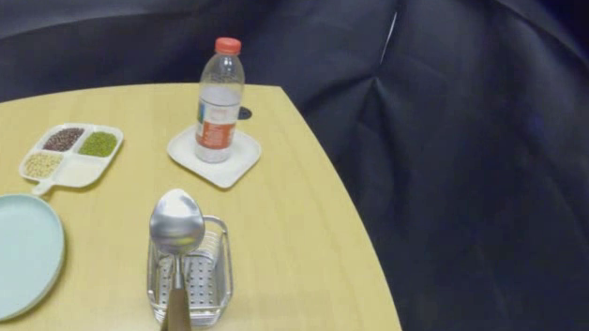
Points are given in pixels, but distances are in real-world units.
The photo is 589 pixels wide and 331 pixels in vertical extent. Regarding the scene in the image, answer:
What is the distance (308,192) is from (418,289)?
69.9cm

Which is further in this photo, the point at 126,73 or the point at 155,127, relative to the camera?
the point at 126,73

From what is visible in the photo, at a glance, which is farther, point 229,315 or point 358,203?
point 358,203

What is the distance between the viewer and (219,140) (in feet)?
1.457

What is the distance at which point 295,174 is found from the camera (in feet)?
1.673

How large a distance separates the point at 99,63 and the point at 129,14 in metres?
0.176

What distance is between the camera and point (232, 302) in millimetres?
303

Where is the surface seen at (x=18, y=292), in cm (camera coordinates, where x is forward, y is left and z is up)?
(20.7, 31.1, -15.7)

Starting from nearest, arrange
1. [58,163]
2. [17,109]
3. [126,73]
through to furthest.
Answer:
[58,163] → [17,109] → [126,73]

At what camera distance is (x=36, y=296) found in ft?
0.669

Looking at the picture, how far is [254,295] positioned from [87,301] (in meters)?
0.198

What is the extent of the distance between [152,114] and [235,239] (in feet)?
1.187

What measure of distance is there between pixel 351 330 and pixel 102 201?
39.5 cm

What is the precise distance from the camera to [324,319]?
32.0 cm

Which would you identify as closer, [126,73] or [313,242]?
[313,242]

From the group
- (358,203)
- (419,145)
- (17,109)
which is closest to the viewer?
(17,109)

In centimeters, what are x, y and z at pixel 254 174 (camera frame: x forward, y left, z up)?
(48.4, 6.4, -1.7)

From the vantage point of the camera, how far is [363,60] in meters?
0.901

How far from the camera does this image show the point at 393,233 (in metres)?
0.982

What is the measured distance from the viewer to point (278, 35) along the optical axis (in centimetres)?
78.9

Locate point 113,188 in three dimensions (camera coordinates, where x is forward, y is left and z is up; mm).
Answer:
(387, 262, -30)

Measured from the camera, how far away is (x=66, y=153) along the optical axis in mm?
396

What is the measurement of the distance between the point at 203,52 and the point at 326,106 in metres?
0.434
